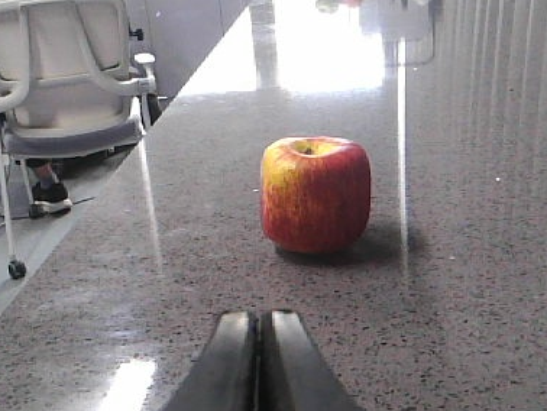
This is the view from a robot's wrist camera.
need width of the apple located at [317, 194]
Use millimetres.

63 millimetres

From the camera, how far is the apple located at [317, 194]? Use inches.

15.8 inches

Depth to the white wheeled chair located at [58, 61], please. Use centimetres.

211.9 centimetres

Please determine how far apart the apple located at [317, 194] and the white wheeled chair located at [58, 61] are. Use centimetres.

186.6 centimetres

